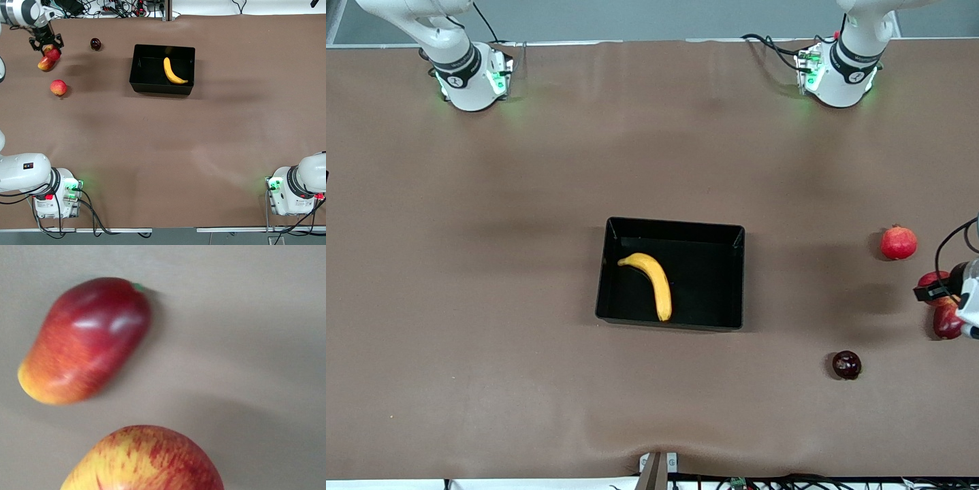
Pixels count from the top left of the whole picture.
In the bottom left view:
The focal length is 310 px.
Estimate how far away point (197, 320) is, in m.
0.246
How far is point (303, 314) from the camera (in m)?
0.232
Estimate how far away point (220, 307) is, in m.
0.240
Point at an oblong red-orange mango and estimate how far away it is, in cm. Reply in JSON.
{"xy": [85, 338], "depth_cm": 20.6}
